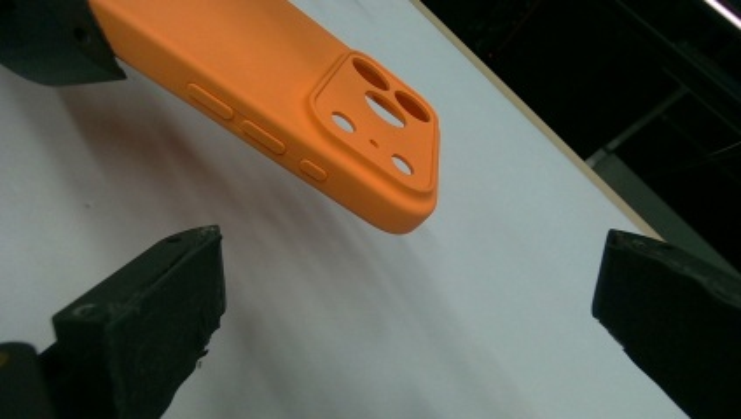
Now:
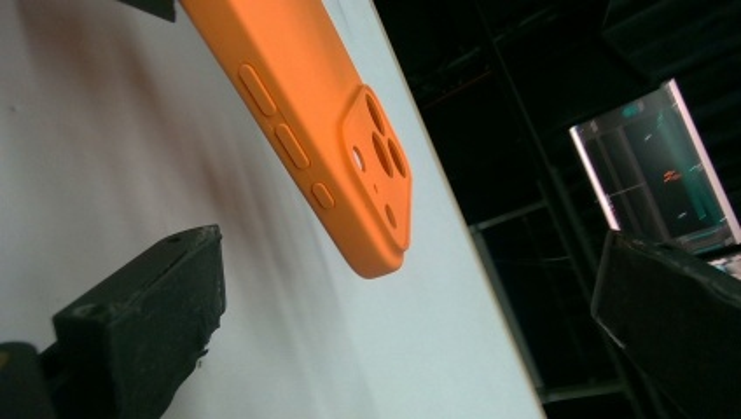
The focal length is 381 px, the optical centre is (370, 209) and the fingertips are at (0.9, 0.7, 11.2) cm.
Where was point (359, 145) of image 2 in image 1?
[342, 110]
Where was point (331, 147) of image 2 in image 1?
[301, 123]
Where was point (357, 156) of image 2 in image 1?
[344, 120]
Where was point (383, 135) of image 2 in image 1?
[386, 90]
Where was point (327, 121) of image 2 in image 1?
[293, 101]
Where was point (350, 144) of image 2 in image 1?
[326, 112]
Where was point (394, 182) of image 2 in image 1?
[407, 130]
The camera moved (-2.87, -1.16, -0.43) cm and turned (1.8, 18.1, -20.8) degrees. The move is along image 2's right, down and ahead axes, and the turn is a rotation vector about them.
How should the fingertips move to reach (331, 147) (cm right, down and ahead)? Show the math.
Same point in image 1: (301, 123)
Lens distortion: small
With the camera's turn undone = (301, 123) rotated by (-1.8, -18.1, 20.8) degrees = (207, 84)
Disparity in x = 207 - 331 = -124 px
Pixels from centre = 207 - 370 = -163 px
Depth = (focal length · move right - pixels from centre · move ahead) / disparity = (381 · (-2.87) - (-163) · (-0.43)) / (-124) = (-1093.47 - 70.09) / (-124) = -1163.56 / (-124) = 9.4 cm
Right of the camera = (x - centre x) · depth / focal length = (331 - 370) · 9.4 / 381 = -1.0 cm
Down from the camera = (y - centre y) · depth / focal length = (147 - 209) · 9.4 / 381 = -1.5 cm
Offset = (right, down, depth) - fingertips = (-1.0, -1.5, 9.4) - (0.9, 0.7, 11.2) = (-1.9, -2.2, -1.8) cm
Is that point where the fingertips would close? no
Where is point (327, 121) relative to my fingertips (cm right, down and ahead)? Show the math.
Same point in image 1: (293, 101)
Lens distortion: small
With the camera's turn undone = (293, 101) rotated by (-1.8, -18.1, 20.8) degrees = (207, 58)
Disparity in x = 207 - 327 = -120 px
Pixels from centre = 207 - 370 = -163 px
Depth = (focal length · move right - pixels from centre · move ahead) / disparity = (381 · (-2.87) - (-163) · (-0.43)) / (-120) = (-1093.47 - 70.09) / (-120) = -1163.56 / (-120) = 9.7 cm
Right of the camera = (x - centre x) · depth / focal length = (327 - 370) · 9.7 / 381 = -1.1 cm
Down from the camera = (y - centre y) · depth / focal length = (121 - 209) · 9.7 / 381 = -2.2 cm
Offset = (right, down, depth) - fingertips = (-1.1, -2.2, 9.7) - (0.9, 0.7, 11.2) = (-2.0, -2.9, -1.5) cm
Is that point where the fingertips would close? no
